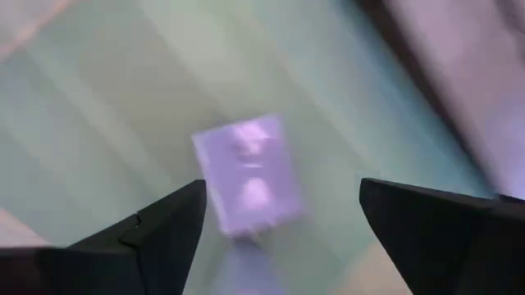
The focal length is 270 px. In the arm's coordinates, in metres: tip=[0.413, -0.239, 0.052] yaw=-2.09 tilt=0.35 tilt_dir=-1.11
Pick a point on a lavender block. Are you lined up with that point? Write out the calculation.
Lavender block: at (248, 174)
Where the gripper would land: (268, 176)
Gap right in the picture: about -0.011 m
Gap up in the picture: about 0.002 m
Picture right, in the arm's axes = (cos(yaw), sin(yaw)) = (cos(-2.09), sin(-2.09)) = (-0.496, -0.868)
Picture up, in the arm's axes = (-sin(yaw), cos(yaw)) = (0.868, -0.496)
Move = gap right * picture right + gap up * picture up = -0.011 * (-0.496, -0.868) + 0.002 * (0.868, -0.496) = (0.007, 0.009) m
Goal = tip + move = (0.413, -0.239) + (0.007, 0.009) = (0.420, -0.230) m
Length of the move = sqrt(0.007^2 + 0.009^2) = 0.011 m
Lined up (within 0.02 m)? 0.011 < 0.02, so yes
